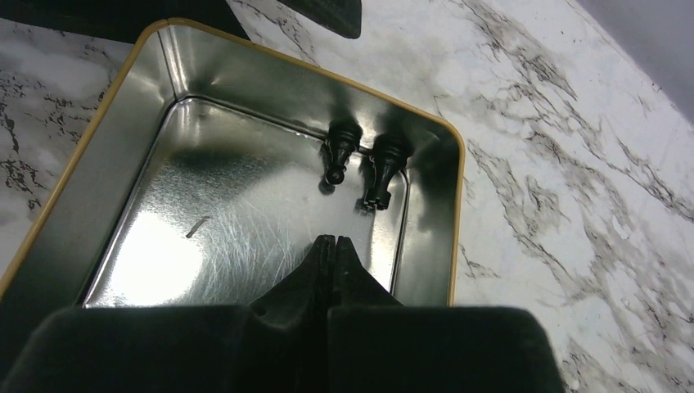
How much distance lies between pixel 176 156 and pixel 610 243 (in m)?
0.24

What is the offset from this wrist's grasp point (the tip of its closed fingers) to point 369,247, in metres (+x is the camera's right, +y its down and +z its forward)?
(0.015, 0.003, 0.013)

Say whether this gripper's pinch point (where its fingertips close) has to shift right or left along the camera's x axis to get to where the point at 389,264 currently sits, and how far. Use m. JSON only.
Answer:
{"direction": "right", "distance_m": 0.024}

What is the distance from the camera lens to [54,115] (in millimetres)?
140

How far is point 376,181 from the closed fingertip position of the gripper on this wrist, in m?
0.03

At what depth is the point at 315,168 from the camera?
16.2cm

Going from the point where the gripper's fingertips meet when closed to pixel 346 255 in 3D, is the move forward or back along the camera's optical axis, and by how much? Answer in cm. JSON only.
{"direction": "back", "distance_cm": 3.2}

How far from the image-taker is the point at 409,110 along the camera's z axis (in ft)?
0.44

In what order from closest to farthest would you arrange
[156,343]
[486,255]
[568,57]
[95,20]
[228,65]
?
[156,343], [95,20], [228,65], [486,255], [568,57]

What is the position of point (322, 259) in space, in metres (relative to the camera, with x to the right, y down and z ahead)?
(-0.008, 0.019, 0.113)

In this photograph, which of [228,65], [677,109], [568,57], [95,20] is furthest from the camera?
[677,109]

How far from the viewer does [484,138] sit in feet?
0.67

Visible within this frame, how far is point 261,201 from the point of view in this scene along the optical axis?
0.15 metres

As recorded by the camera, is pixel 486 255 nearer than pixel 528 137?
Yes

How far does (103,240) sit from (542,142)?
231 millimetres

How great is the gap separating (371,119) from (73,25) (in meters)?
0.10

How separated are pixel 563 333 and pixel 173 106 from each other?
0.22 m

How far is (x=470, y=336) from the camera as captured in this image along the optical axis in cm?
3.1

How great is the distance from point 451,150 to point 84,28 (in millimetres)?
132

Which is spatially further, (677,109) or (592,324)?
(677,109)

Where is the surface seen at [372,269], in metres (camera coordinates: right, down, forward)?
(0.011, 0.032, 0.160)

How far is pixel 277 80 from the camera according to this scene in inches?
5.21

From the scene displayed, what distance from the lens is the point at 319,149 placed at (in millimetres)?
163

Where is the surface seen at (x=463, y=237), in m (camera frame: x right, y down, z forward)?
(0.059, 0.020, 0.181)

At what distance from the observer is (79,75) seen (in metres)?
0.15

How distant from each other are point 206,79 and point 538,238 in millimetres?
184
